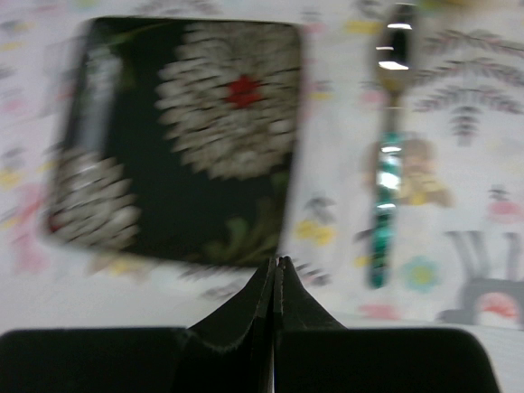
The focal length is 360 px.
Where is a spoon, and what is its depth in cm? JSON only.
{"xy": [394, 49], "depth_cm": 27.5}
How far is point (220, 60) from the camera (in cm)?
28.7
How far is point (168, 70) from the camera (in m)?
0.294
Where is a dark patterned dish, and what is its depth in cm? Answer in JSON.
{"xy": [173, 169], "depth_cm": 28.4}
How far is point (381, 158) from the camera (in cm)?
26.8
